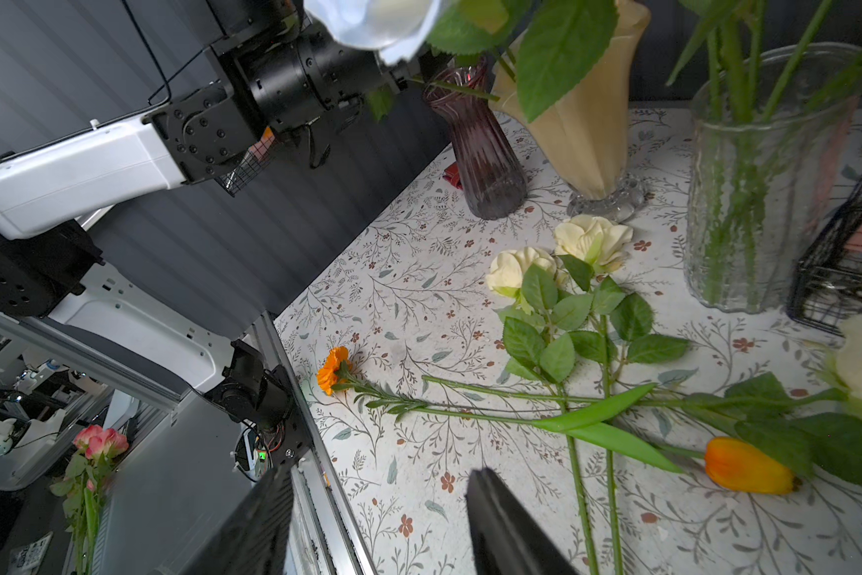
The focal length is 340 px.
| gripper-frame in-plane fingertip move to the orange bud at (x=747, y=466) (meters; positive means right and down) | [0.261, 0.123] |
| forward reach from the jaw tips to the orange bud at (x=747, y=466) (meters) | 0.103 |
